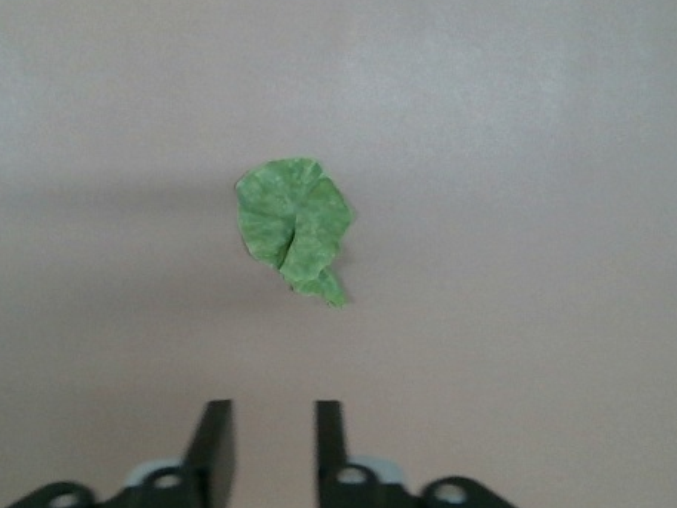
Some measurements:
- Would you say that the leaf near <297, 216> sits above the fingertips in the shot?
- Yes
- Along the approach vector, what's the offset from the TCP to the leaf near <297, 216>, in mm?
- Approximately 373mm
